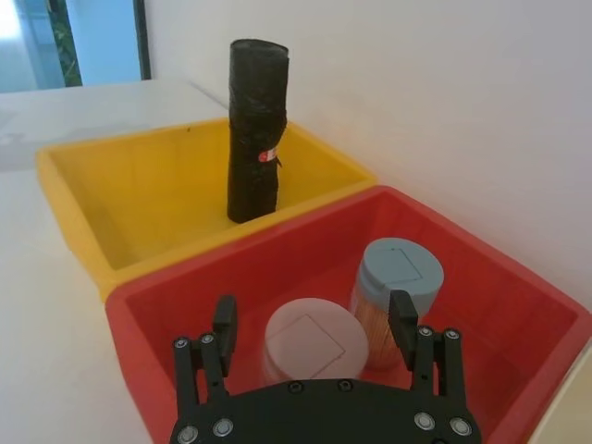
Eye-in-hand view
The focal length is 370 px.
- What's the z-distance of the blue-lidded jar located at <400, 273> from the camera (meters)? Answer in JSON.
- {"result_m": 0.216}
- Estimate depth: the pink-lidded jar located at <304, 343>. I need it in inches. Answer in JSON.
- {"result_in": 6.7}
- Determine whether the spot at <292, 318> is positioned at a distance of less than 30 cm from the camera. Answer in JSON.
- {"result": true}
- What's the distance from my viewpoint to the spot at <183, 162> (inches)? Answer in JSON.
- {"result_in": 15.0}
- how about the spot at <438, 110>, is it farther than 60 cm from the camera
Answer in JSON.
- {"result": false}
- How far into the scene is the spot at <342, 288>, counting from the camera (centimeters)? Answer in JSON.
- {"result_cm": 30.9}
